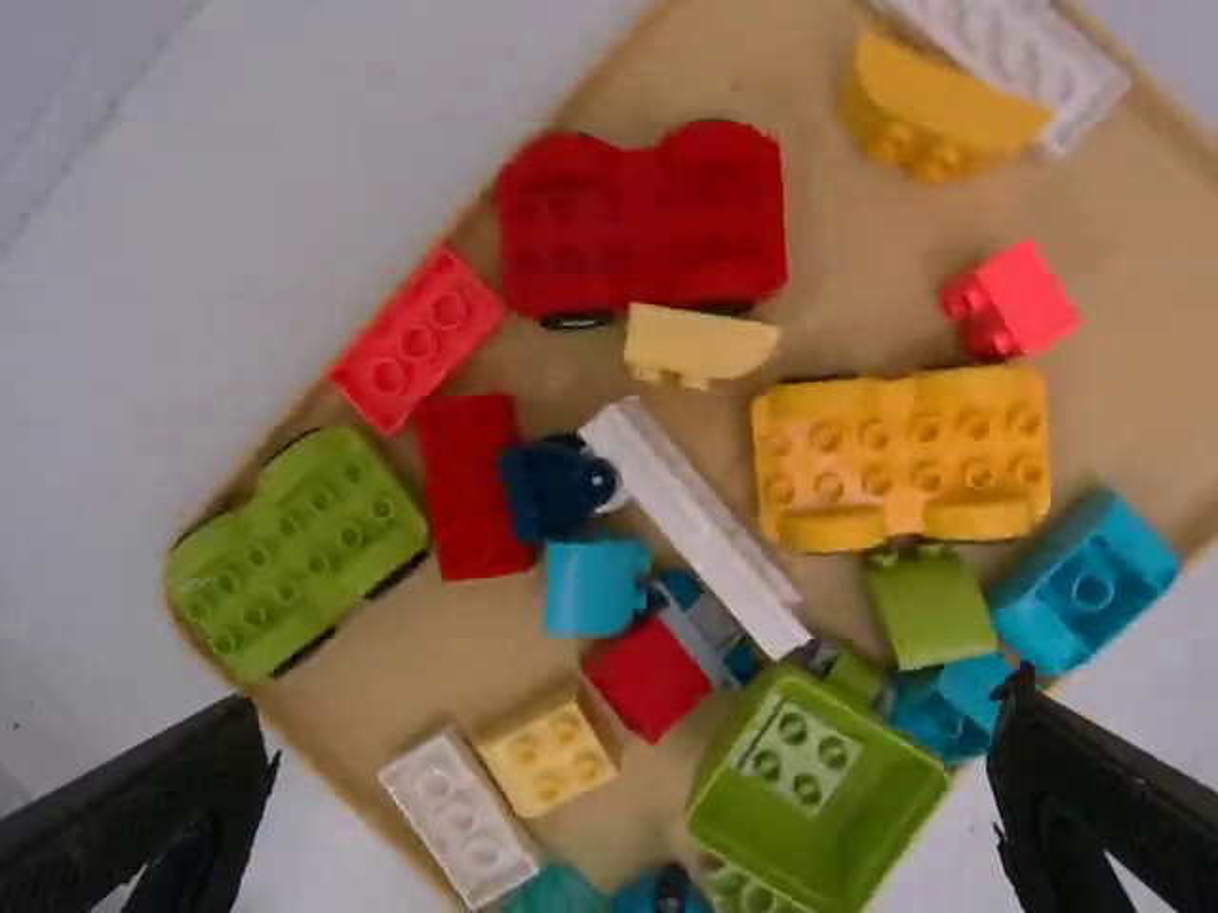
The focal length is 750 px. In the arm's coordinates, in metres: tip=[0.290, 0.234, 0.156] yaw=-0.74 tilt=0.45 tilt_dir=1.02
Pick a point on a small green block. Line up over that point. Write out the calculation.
Small green block: pixel (933, 605)
Going straight down, the gripper lands at: (672, 551)
Gap right in the picture ~ 0.088 m
Gap up in the picture ~ -0.016 m
Picture right, in the arm's axes = (cos(yaw), sin(yaw)) = (cos(-0.74), sin(-0.74)) = (0.738, -0.674)
Picture up, in the arm's axes = (-sin(yaw), cos(yaw)) = (0.674, 0.738)
Move = gap right * picture right + gap up * picture up = 0.088 * (0.738, -0.674) + (-0.016) * (0.674, 0.738) = (0.054, -0.071) m
New position = tip + move = (0.290, 0.234) + (0.054, -0.071) = (0.344, 0.163) m
Length of the move = sqrt(0.054**2 + (-0.071)**2) = 0.089 m
Lined up already (within 0.02 m)? 0.089 >= 0.02, so no
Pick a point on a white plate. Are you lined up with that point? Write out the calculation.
White plate: pixel (1007, 56)
Going straight down, the gripper lands at: (672, 551)
Gap right in the picture ~ 0.112 m
Gap up in the picture ~ 0.166 m
Picture right, in the arm's axes = (cos(yaw), sin(yaw)) = (cos(-0.74), sin(-0.74)) = (0.738, -0.674)
Picture up, in the arm's axes = (-sin(yaw), cos(yaw)) = (0.674, 0.738)
Move = gap right * picture right + gap up * picture up = 0.112 * (0.738, -0.674) + 0.166 * (0.674, 0.738) = (0.195, 0.047) m
New position = tip + move = (0.290, 0.234) + (0.195, 0.047) = (0.485, 0.281) m
Length of the move = sqrt(0.195**2 + 0.047**2) = 0.201 m
Lined up (within 0.02 m)? 0.201 >= 0.02, so no
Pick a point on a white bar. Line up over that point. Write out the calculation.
White bar: pixel (693, 527)
Going straight down, the gripper lands at: (672, 551)
Gap right in the picture ~ 0.008 m
Gap up in the picture ~ 0.012 m
Picture right, in the arm's axes = (cos(yaw), sin(yaw)) = (cos(-0.74), sin(-0.74)) = (0.738, -0.674)
Picture up, in the arm's axes = (-sin(yaw), cos(yaw)) = (0.674, 0.738)
Move = gap right * picture right + gap up * picture up = 0.008 * (0.738, -0.674) + 0.012 * (0.674, 0.738) = (0.014, 0.003) m
New position = tip + move = (0.290, 0.234) + (0.014, 0.003) = (0.304, 0.237) m
Length of the move = sqrt(0.014**2 + 0.003**2) = 0.014 m
Lined up already (within 0.02 m)? 0.014 < 0.02, so yes
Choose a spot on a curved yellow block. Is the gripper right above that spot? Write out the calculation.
Curved yellow block: pixel (933, 105)
Going straight down, the gripper lands at: (672, 551)
Gap right in the picture ~ 0.084 m
Gap up in the picture ~ 0.143 m
Picture right, in the arm's axes = (cos(yaw), sin(yaw)) = (cos(-0.74), sin(-0.74)) = (0.738, -0.674)
Picture up, in the arm's axes = (-sin(yaw), cos(yaw)) = (0.674, 0.738)
Move = gap right * picture right + gap up * picture up = 0.084 * (0.738, -0.674) + 0.143 * (0.674, 0.738) = (0.158, 0.049) m
New position = tip + move = (0.290, 0.234) + (0.158, 0.049) = (0.448, 0.283) m
Length of the move = sqrt(0.158**2 + 0.049**2) = 0.165 m
Lined up (within 0.02 m)? 0.165 >= 0.02, so no
